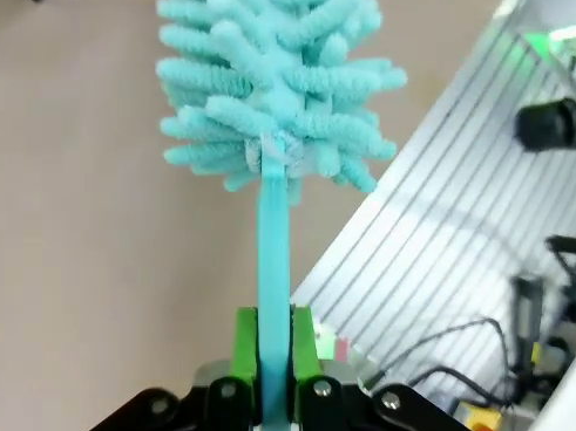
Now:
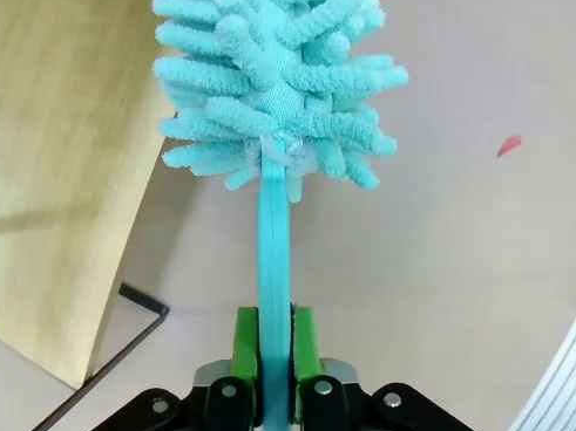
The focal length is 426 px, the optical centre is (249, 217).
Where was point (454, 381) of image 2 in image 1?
hidden
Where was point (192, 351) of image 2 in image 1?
[49, 39]
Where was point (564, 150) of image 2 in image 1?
out of view
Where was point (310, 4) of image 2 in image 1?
moved
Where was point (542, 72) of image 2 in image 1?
out of view
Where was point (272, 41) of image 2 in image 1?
moved
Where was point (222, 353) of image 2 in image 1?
[75, 44]
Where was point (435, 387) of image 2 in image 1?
hidden
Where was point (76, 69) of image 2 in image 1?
out of view
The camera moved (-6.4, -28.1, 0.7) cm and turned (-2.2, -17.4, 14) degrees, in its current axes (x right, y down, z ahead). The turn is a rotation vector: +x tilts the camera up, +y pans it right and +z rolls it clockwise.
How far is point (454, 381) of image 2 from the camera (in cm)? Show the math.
Match in image 1: hidden, so can't triangulate
Depth ≈ 36.0 cm
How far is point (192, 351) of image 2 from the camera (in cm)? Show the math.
Match in image 1: (49, 39)
Lens distortion: too large to triangulate
Depth ≈ 39.6 cm
